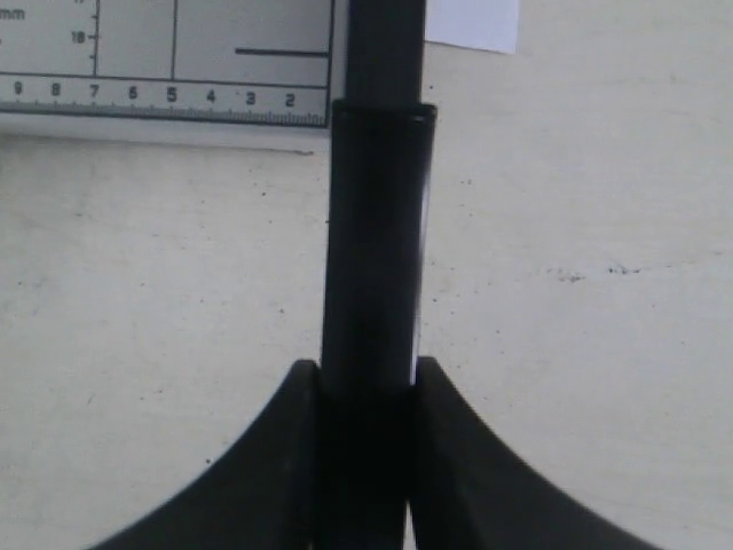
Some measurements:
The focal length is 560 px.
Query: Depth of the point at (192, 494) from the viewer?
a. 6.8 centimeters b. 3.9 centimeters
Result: a
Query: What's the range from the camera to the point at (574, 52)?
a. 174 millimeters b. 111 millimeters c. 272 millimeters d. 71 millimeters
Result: a
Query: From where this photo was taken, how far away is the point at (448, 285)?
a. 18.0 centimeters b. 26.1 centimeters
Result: a
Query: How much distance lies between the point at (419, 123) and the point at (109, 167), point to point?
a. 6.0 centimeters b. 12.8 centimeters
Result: b
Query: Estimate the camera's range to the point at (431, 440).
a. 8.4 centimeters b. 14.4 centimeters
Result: a
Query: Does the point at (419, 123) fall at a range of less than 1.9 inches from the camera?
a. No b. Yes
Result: a
